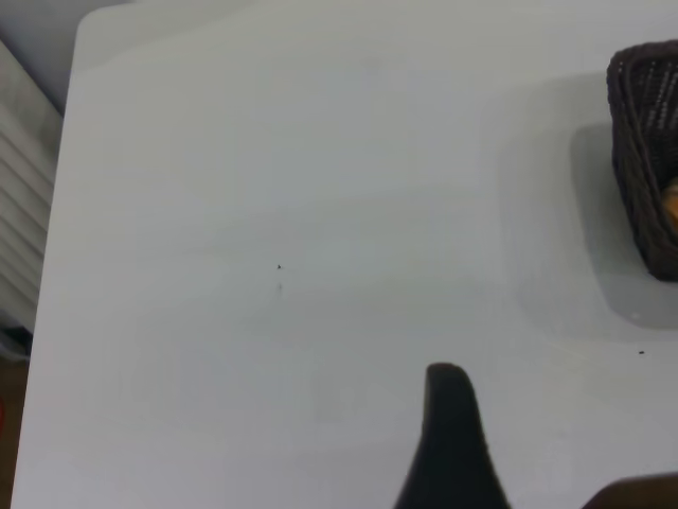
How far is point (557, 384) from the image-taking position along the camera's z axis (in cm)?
48.9

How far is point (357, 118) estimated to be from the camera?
0.630 metres

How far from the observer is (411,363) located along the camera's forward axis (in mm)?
509

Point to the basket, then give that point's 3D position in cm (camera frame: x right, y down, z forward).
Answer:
(647,160), at (21.1, -7.1, 45.9)

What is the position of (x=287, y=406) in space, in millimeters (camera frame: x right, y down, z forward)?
(-45, 112, 503)

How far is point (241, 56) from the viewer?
684 millimetres

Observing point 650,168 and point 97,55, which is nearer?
point 650,168

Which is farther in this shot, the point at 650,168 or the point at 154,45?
the point at 154,45

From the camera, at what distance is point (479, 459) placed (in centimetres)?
9.3

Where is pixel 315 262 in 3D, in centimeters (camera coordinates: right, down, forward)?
(-2.7, 0.0, 56.0)

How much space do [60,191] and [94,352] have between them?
177 mm

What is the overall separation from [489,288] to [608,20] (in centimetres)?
32.2

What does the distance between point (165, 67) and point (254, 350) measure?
0.341m

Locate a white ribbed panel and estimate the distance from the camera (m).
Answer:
(21,203), 1.078 m

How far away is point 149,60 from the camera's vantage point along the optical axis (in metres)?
0.696

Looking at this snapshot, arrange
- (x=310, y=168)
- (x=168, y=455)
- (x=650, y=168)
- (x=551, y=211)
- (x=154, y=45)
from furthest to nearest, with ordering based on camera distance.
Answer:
1. (x=154, y=45)
2. (x=310, y=168)
3. (x=551, y=211)
4. (x=168, y=455)
5. (x=650, y=168)

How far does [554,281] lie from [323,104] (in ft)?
0.923

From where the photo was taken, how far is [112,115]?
66.5cm

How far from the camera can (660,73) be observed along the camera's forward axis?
20.38 inches
